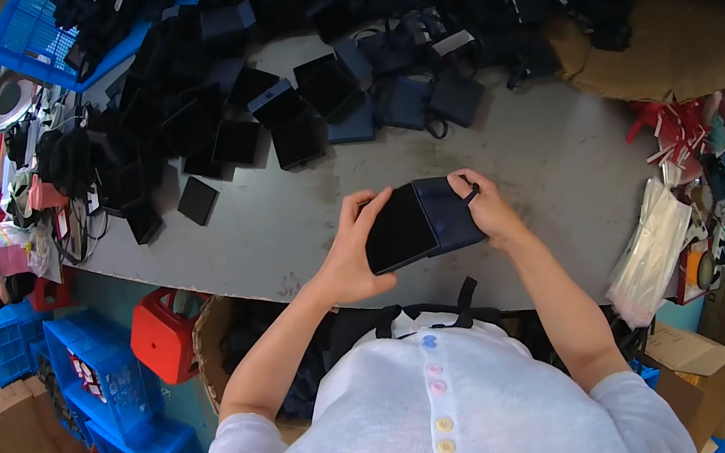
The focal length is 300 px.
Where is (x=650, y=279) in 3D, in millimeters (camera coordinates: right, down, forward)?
(724, 129, 494)

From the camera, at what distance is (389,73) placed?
52.7 cm

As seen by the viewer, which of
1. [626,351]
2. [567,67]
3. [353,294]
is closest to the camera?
[353,294]

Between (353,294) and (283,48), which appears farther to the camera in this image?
(283,48)

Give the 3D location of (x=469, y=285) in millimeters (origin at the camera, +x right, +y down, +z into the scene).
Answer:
(196, 109, 526)

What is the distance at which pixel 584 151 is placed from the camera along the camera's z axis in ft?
1.793

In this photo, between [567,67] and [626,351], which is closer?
[567,67]

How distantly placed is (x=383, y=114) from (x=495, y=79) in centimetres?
26.0

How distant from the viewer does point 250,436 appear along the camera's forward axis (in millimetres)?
238

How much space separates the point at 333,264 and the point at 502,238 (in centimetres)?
20.8

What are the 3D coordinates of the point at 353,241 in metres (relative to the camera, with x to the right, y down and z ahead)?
(-0.011, 0.017, 0.343)

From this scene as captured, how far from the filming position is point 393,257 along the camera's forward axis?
0.354 m

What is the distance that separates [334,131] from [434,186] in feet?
0.880

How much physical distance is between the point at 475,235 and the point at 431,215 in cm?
6.8

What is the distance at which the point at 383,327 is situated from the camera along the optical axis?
408 mm

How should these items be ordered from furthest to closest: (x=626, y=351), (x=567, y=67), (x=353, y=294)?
1. (x=626, y=351)
2. (x=567, y=67)
3. (x=353, y=294)

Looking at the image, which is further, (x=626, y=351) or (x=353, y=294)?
(x=626, y=351)

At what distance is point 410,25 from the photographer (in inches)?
18.74

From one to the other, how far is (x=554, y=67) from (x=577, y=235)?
0.390 m

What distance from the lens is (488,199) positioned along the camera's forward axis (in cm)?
35.2

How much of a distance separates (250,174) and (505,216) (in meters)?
0.487

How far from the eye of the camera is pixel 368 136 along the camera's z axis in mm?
558

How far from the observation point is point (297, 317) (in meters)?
0.334
